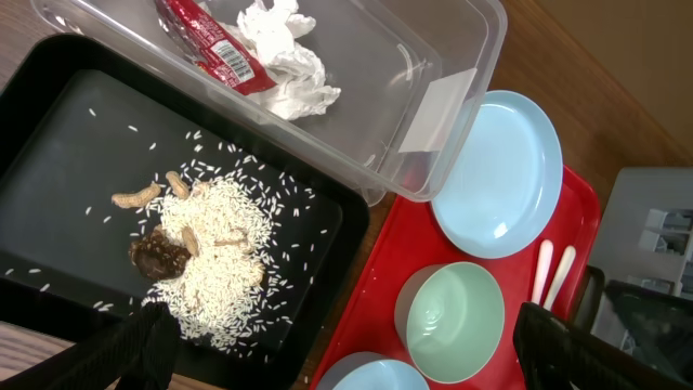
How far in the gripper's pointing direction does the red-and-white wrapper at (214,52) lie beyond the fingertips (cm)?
19.5
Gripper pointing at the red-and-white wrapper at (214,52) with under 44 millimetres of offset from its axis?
No.
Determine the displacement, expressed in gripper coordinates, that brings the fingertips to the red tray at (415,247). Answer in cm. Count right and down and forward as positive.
(7.3, 14.3, 24.4)
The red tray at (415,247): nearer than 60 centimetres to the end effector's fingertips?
Yes.
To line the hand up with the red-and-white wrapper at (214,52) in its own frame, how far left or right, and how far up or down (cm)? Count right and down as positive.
(-9.3, -5.5)
